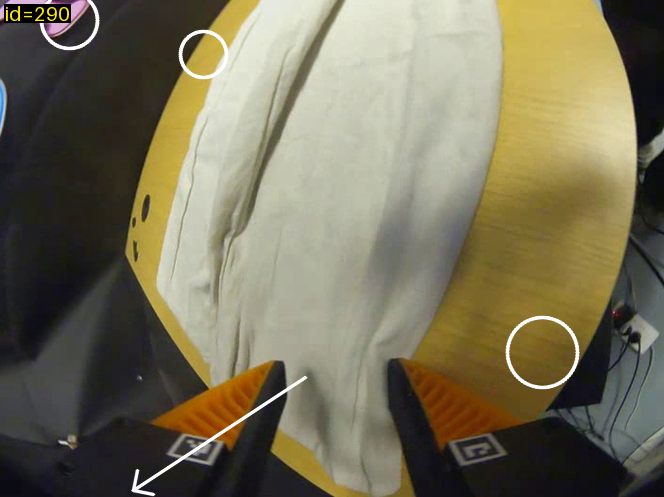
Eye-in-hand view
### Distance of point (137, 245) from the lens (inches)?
It's about 21.4in away.

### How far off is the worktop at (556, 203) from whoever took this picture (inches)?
3.8in.

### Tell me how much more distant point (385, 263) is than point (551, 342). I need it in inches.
I'd say 2.1in.

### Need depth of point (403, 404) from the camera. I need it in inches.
I'd estimate 4.0in.

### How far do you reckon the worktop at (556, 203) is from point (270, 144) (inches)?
~8.0in

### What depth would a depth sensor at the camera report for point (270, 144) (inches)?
Point (270, 144) sits about 8.8in away.

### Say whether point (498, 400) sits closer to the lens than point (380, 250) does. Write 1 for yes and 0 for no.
1

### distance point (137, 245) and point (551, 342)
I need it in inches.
They're about 26.5in apart.

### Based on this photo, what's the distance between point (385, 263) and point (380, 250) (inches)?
About 0.3in.

